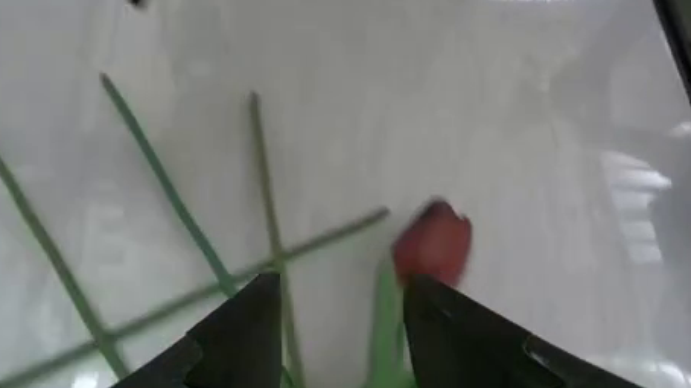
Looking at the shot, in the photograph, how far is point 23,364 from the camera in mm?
182

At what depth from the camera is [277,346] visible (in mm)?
92

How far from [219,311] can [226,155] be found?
17.0 centimetres

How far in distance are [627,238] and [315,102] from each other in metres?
0.18

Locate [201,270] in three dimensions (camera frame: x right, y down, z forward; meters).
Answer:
(-0.065, 0.034, 0.215)

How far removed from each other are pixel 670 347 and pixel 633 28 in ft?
0.70

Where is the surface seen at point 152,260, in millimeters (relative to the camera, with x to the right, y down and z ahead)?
(-86, 30, 212)

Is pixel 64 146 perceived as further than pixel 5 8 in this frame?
No

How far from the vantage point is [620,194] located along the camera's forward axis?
28.8 centimetres

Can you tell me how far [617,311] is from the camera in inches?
10.07

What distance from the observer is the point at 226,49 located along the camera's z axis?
271 millimetres

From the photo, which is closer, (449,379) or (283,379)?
(449,379)

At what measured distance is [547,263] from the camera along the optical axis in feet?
0.85

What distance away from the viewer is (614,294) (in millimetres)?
259

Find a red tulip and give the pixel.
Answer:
[431,242]

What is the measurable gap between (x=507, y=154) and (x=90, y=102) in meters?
0.22

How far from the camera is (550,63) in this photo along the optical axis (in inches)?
12.63

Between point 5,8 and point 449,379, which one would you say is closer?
point 449,379
